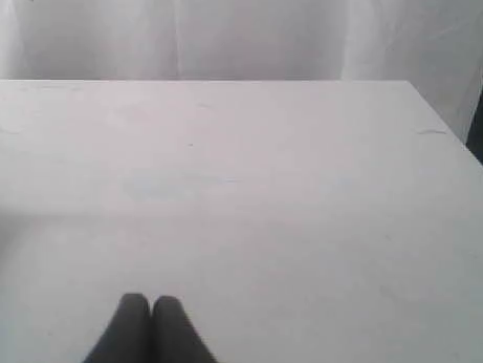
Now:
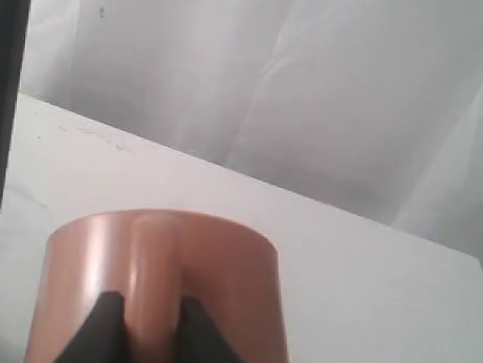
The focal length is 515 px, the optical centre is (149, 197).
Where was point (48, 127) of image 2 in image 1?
[13, 92]
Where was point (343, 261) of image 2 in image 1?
[281, 106]
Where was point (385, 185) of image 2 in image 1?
[316, 52]
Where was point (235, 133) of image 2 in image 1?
[174, 56]
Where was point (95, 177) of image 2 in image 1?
[57, 110]
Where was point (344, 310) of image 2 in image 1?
[283, 132]
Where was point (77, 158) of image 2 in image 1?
[39, 103]
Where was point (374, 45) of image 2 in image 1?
out of view
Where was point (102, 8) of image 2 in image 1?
out of view
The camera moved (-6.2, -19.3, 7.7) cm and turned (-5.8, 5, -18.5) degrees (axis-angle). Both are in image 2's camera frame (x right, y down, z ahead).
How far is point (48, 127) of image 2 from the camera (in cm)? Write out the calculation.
Same point in image 1: (13, 92)
Lens distortion: small
With the camera's turn undone = (13, 92) rotated by (5.8, -5, 18.5) degrees = (11, -14)
Parallax in y = -14 - 127 = -141 px
Pixels from centre = -14 - 197 = -211 px
Depth = (focal length · move down - pixels from centre · move ahead) / parallax = (515 · (-19.3) - (-211) · 7.7) / (-141) = (-9939.5 - (-1624.7)) / (-141) = -8314.8 / (-141) = 59.0 cm
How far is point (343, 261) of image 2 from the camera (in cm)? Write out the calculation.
Same point in image 1: (281, 106)
Lens distortion: small
With the camera's turn undone = (281, 106) rotated by (5.8, -5, 18.5) degrees = (267, 94)
Parallax in y = 94 - 261 = -167 px
Pixels from centre = 94 - 197 = -103 px
Depth = (focal length · move down - pixels from centre · move ahead) / parallax = (515 · (-19.3) - (-103) · 7.7) / (-167) = (-9939.5 - (-793.1)) / (-167) = -9146.4 / (-167) = 54.8 cm
